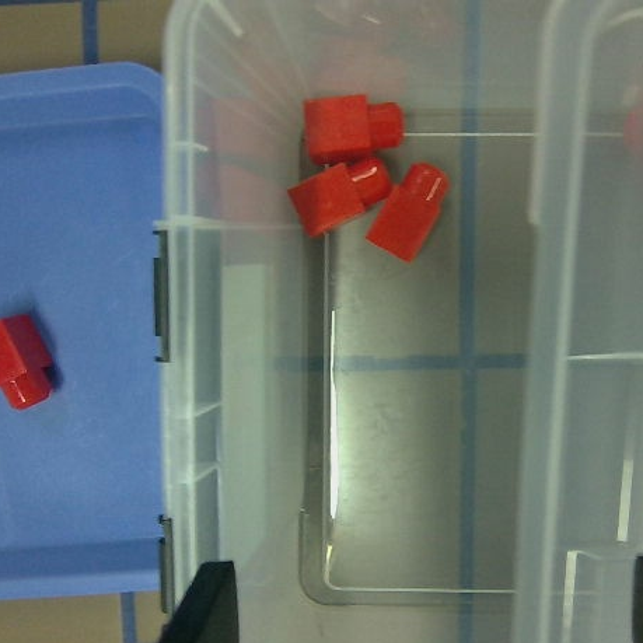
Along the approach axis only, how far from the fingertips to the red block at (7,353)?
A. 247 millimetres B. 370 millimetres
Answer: A
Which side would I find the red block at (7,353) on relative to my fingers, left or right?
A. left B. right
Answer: A
